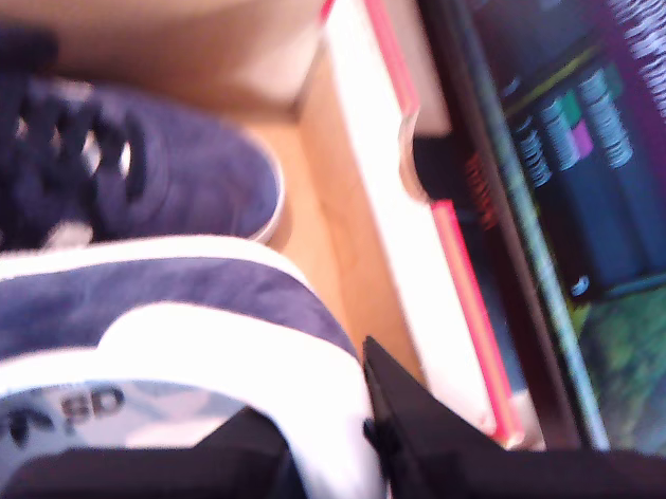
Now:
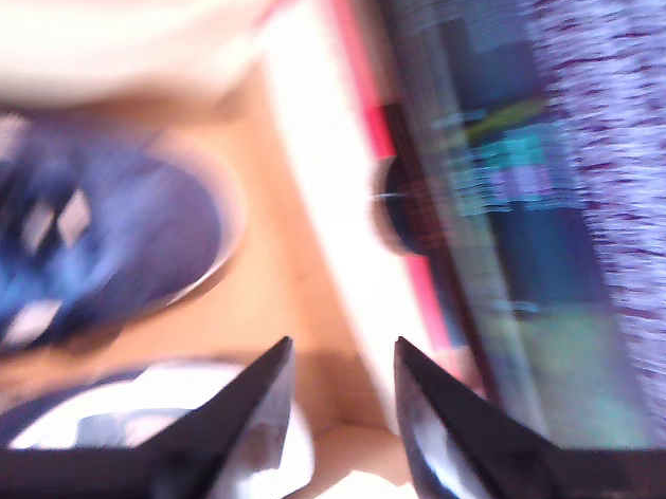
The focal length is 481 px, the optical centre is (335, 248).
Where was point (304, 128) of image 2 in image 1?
[359, 105]
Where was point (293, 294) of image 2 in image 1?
[336, 294]
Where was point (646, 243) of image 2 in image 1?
out of view
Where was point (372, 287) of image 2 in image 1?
[408, 263]
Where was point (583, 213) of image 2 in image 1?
[656, 166]
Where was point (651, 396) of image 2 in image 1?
out of view
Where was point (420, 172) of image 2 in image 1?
[474, 146]
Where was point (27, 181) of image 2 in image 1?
[89, 111]
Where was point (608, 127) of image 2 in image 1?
out of view
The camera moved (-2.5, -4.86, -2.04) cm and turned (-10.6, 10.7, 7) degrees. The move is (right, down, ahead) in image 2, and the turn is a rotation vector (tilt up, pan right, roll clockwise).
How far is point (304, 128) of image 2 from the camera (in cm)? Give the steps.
In image 1: (359, 105)
Lens distortion: small
Corrected for the turn = (359, 105) rotated by (10.6, -10.7, -7) degrees = (242, 2)
Disparity in y = 2 − 128 = -126 px
Pixels from centre = 2 − 248 = -246 px
Depth = (focal length × move down − pixels from centre × move ahead) / disparity = (481 × (-4.86) − (-246) × (-2.04)) / (-126) = (-2337.66 − 501.84) / (-126) = -2839.5 / (-126) = 22.5 cm
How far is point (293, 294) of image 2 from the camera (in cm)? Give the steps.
In image 1: (336, 294)
Lens distortion: small
Corrected for the turn = (336, 294) rotated by (10.6, -10.7, -7) degrees = (245, 210)
Disparity in y = 210 − 294 = -84 px
Pixels from centre = 210 − 248 = -38 px
Depth = (focal length × move down − pixels from centre × move ahead) / disparity = (481 × (-4.86) − (-38) × (-2.04)) / (-84) = (-2337.66 − 77.52) / (-84) = -2415.18 / (-84) = 28.8 cm
